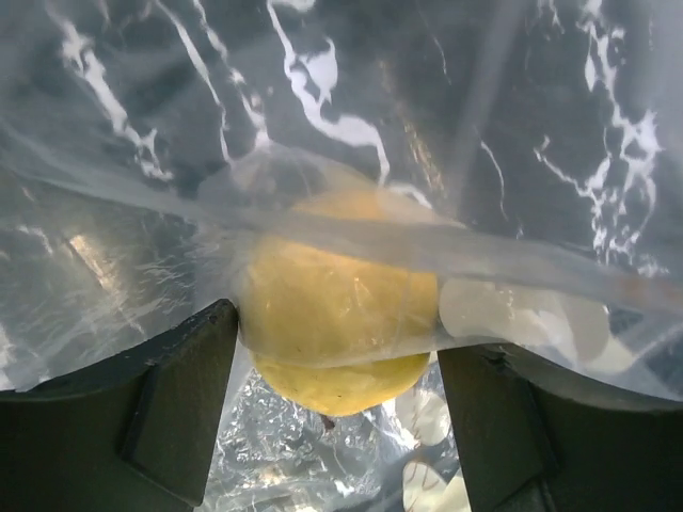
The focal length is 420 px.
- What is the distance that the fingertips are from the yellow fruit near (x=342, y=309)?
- 2.4 centimeters
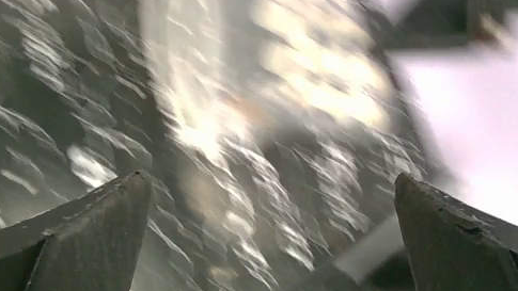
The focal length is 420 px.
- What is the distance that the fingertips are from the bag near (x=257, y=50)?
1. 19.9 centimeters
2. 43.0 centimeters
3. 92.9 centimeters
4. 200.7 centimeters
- 2.
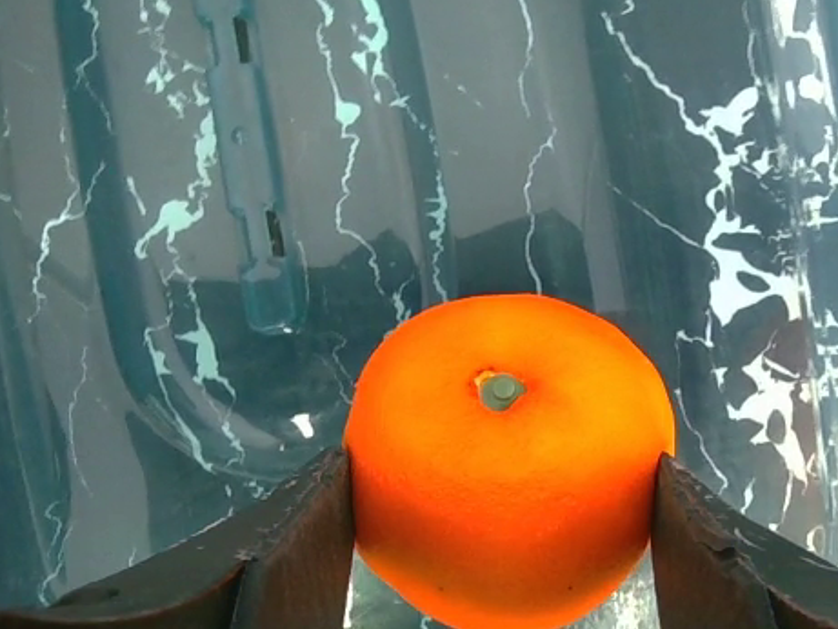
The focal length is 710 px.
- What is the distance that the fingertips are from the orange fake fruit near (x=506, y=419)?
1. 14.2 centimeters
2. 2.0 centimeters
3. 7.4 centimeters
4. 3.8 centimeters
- 2.
